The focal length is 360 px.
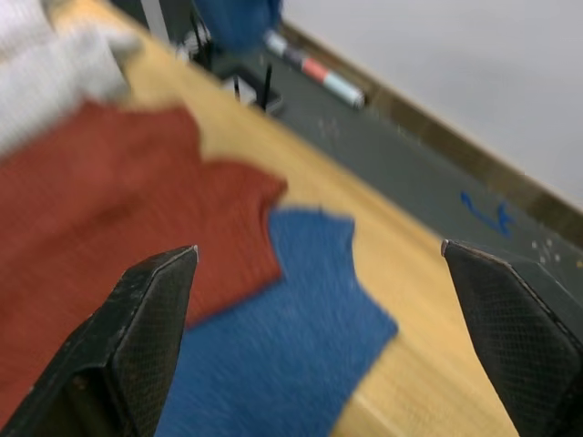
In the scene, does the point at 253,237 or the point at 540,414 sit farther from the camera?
the point at 253,237

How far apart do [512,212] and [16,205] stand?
44.87 inches

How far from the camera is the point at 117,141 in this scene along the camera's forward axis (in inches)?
9.25

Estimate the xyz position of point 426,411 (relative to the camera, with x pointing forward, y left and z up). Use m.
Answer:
(0.169, -0.065, -0.094)

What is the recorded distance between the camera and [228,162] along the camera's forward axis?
0.232 meters

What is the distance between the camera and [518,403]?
7.1cm

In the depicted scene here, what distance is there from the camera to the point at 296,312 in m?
0.186

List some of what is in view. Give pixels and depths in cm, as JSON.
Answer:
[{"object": "blue sock", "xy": [272, 351], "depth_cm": 17.6}]

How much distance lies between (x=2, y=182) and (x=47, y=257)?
64 mm

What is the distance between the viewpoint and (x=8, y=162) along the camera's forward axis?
8.75 inches

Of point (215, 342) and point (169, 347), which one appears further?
point (215, 342)

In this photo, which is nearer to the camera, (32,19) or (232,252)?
(232,252)

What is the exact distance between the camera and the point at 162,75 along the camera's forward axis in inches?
10.69

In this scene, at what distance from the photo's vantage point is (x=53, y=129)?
0.775 ft

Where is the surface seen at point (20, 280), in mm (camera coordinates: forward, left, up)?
(187, 145, -35)

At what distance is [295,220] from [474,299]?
0.432 ft

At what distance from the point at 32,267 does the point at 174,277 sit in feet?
0.510

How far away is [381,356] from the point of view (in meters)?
0.180
